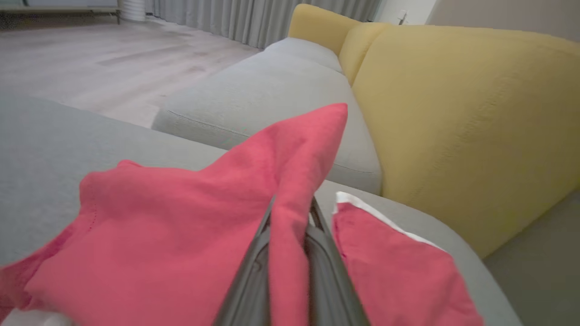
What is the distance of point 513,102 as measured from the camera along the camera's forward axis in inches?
13.45

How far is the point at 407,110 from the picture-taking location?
1.872 ft

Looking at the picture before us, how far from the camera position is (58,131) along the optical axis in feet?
0.876

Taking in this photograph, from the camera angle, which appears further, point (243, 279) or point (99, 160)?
point (99, 160)

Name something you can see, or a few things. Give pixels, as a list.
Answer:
- garment [290, 189]

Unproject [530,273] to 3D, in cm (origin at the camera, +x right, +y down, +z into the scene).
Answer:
(51.5, 19.9, 45.0)

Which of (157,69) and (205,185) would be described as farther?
(157,69)

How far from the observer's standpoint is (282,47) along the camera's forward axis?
151.9 cm

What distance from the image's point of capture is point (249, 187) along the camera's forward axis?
0.112m

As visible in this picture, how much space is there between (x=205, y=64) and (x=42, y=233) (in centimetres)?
212.1

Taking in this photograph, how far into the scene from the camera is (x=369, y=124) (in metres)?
0.804

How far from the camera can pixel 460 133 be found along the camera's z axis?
0.397 m

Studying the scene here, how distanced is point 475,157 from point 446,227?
0.460 ft

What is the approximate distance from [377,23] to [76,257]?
1.788 meters

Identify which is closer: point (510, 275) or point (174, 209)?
point (174, 209)

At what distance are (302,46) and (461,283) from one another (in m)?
1.955

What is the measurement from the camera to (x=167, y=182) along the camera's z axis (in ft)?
0.409

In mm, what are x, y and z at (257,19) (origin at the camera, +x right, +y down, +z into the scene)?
(-448, -2198, 2996)
